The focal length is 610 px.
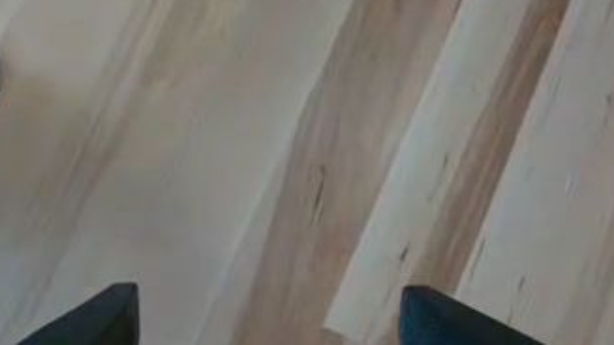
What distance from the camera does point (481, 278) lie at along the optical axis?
261 millimetres

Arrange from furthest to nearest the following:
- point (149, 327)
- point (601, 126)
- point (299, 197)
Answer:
point (601, 126) > point (299, 197) > point (149, 327)

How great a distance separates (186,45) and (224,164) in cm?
5.6

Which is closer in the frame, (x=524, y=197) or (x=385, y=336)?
(x=385, y=336)

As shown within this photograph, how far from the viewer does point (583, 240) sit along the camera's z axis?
0.887 feet

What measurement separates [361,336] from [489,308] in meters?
0.05

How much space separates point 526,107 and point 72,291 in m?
0.21

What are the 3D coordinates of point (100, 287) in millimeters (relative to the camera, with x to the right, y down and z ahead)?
(-85, 47, 239)

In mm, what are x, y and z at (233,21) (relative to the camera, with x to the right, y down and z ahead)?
(-33, -67, 272)

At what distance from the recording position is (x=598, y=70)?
0.947 ft

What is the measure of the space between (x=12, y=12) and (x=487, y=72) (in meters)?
0.21

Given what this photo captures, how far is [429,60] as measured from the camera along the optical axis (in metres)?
0.28

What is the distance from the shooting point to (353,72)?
274 mm

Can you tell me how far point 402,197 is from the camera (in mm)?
264

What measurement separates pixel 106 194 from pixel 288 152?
0.260 ft

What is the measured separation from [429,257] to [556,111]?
0.09m

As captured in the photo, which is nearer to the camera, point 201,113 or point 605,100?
point 201,113

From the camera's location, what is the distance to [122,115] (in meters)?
0.26

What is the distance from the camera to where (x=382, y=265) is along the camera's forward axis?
0.26 m

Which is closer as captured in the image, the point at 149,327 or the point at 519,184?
the point at 149,327

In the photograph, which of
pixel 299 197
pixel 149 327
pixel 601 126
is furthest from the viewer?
pixel 601 126

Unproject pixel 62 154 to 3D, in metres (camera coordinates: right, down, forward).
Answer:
(-0.104, -0.008, 0.249)

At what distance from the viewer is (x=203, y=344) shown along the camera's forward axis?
0.24m
